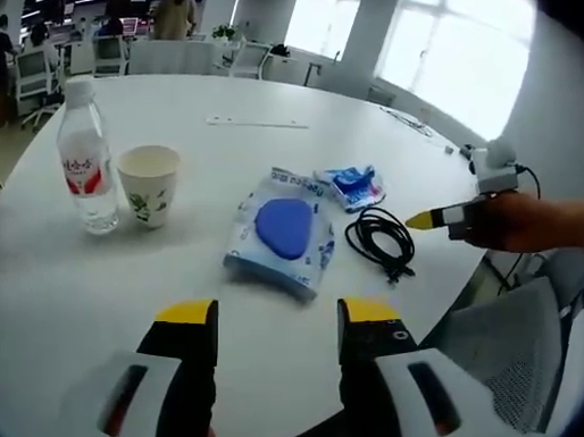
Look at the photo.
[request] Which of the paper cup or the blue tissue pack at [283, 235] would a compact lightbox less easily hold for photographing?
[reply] The blue tissue pack
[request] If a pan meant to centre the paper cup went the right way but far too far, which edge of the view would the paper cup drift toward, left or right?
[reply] Right
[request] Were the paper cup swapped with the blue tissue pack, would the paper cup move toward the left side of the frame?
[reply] No
